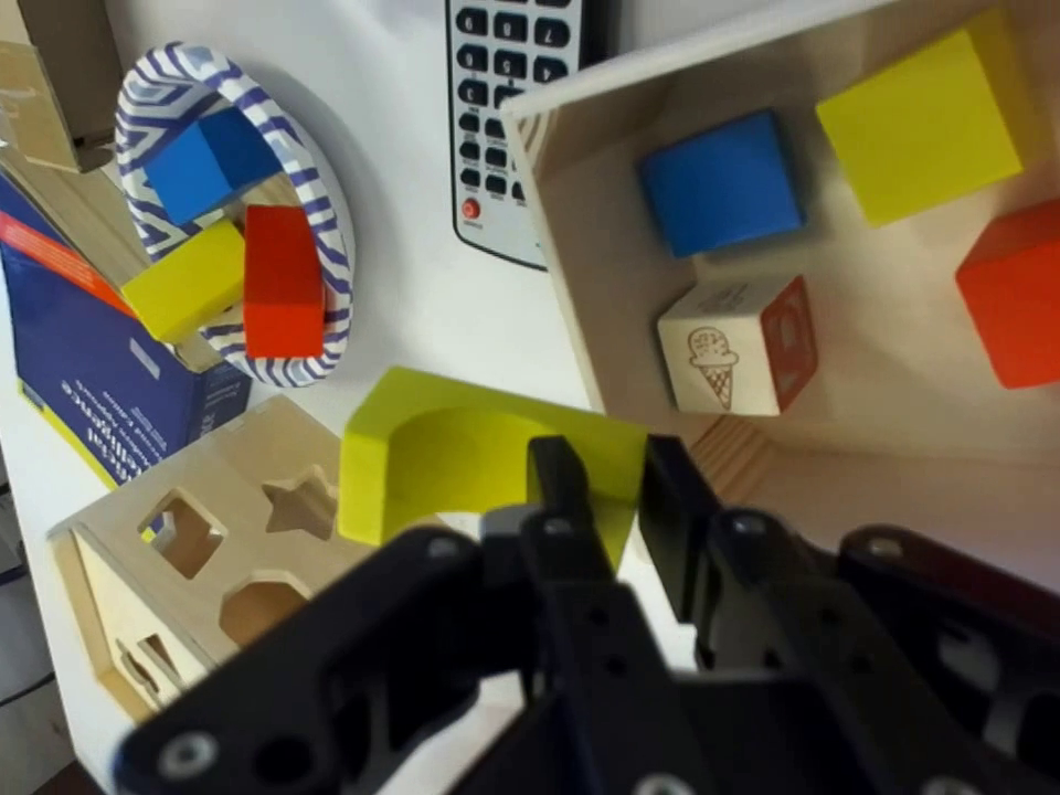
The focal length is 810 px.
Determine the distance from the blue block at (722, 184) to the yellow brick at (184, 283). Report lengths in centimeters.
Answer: 25.8 centimeters
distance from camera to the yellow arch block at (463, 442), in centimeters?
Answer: 17.9 centimeters
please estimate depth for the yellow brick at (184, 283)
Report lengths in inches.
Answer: 14.9 inches
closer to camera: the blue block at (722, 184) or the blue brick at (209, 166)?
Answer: the blue block
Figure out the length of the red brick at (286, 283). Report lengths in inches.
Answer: 2.5 inches
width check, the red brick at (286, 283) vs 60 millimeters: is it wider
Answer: no
